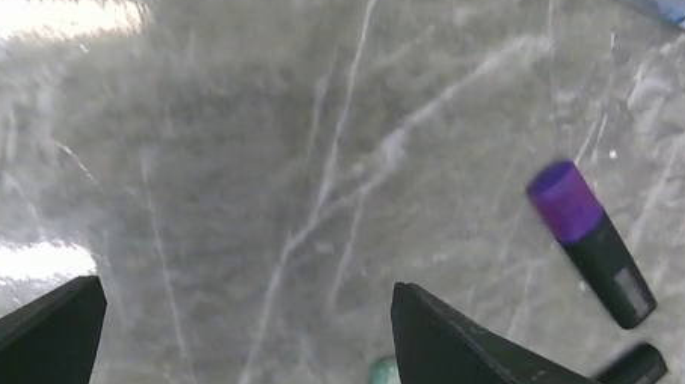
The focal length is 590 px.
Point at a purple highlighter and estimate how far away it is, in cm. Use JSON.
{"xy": [565, 202], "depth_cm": 27.9}
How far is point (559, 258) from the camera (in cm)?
30.6
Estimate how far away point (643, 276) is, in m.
0.32
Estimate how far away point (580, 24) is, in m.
0.28
